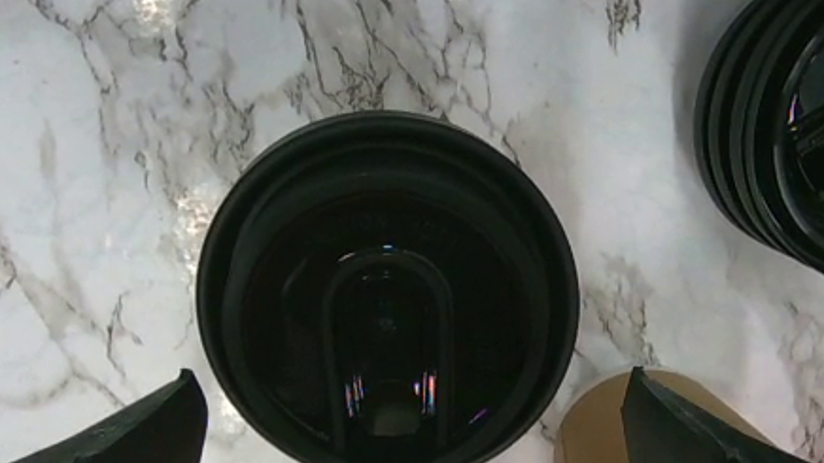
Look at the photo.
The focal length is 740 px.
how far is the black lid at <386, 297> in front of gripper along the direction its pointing The black lid at <386, 297>: 0.023 metres.
